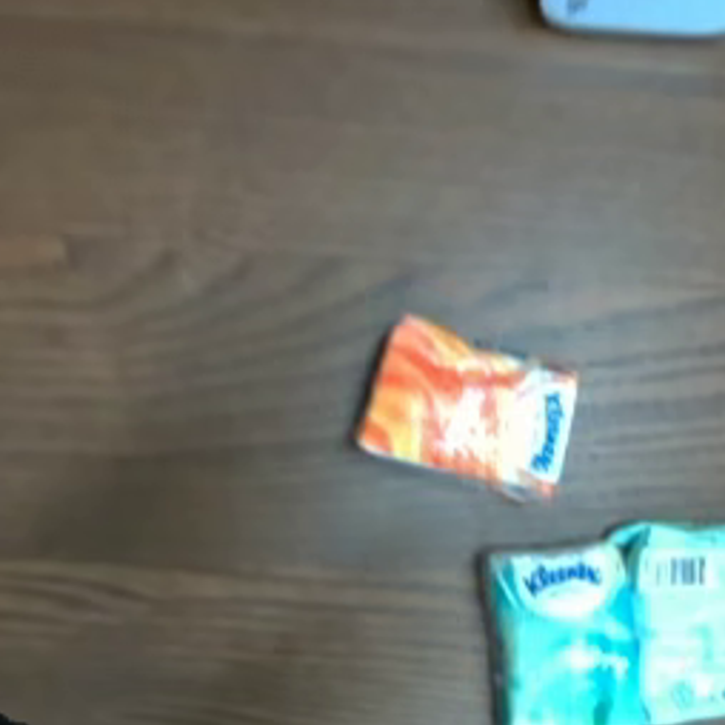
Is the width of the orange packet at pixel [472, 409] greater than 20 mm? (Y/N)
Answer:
Y
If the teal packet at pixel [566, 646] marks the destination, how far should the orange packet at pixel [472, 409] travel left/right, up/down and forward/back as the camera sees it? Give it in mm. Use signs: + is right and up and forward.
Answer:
(34, -86, 0)
